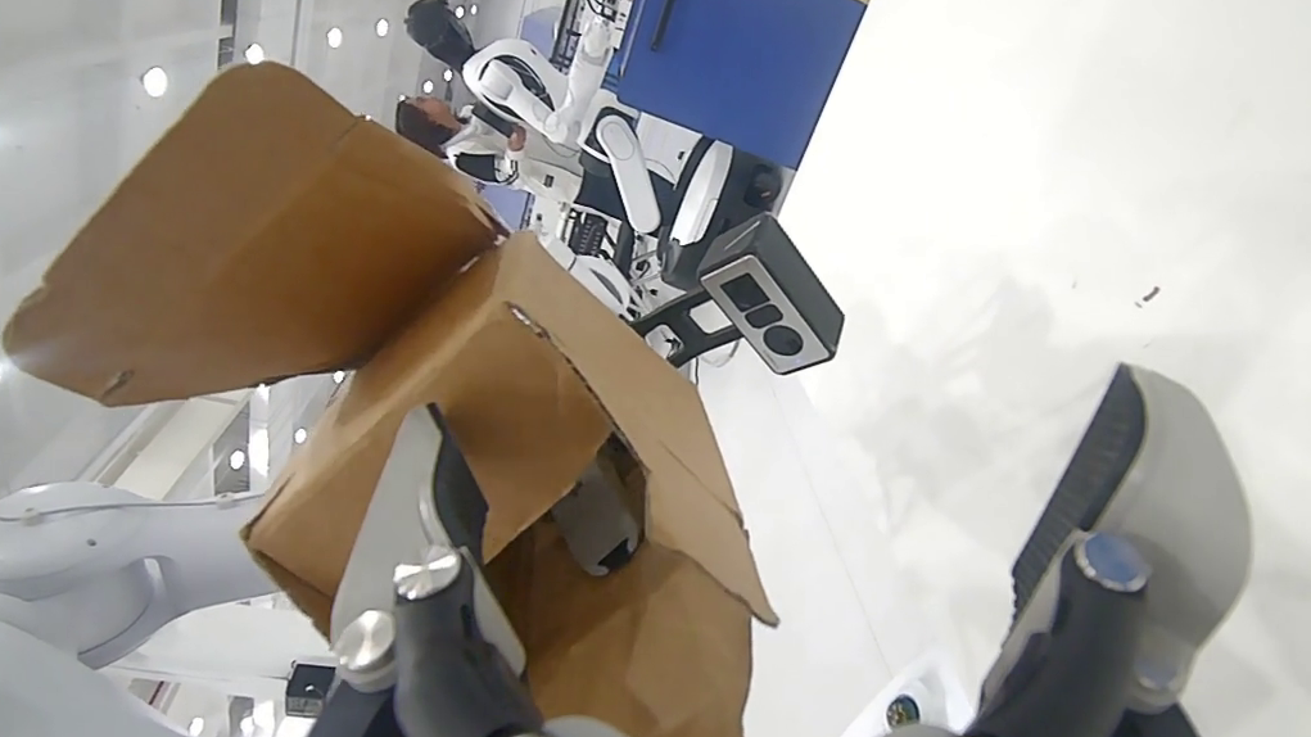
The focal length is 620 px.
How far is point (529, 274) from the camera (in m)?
0.145
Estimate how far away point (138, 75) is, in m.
3.833
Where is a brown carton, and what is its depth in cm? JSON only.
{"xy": [277, 239], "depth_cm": 11.3}
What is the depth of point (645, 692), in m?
0.150
